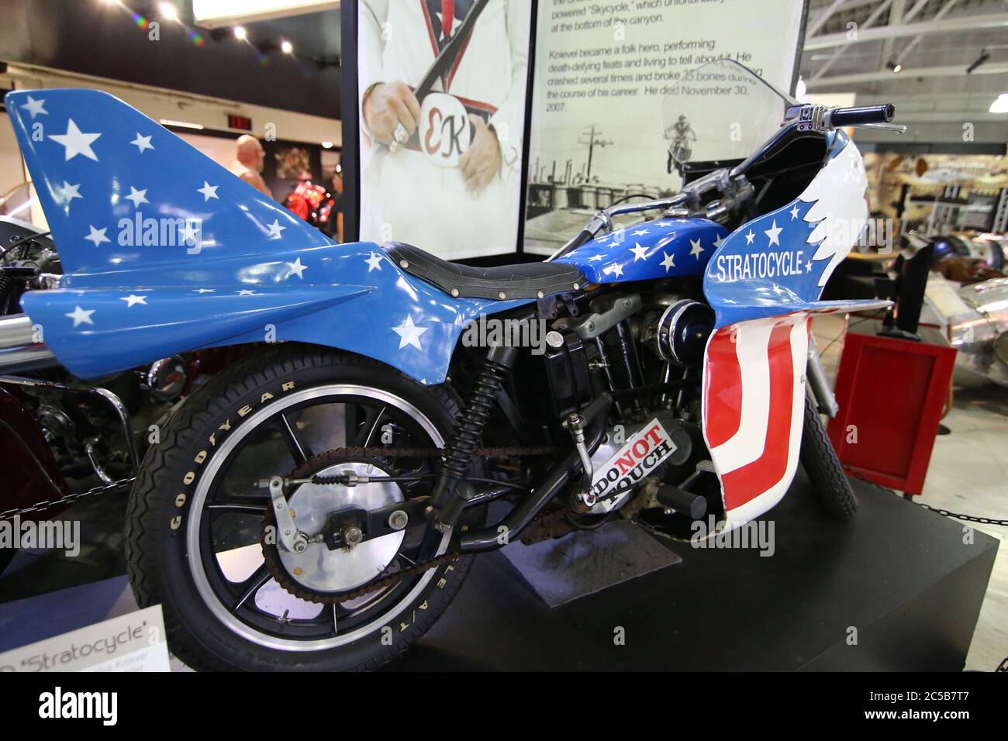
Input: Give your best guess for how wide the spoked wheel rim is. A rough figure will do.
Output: ~0.5 meters
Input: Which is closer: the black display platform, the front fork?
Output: the black display platform
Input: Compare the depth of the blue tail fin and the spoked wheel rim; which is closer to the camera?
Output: the blue tail fin
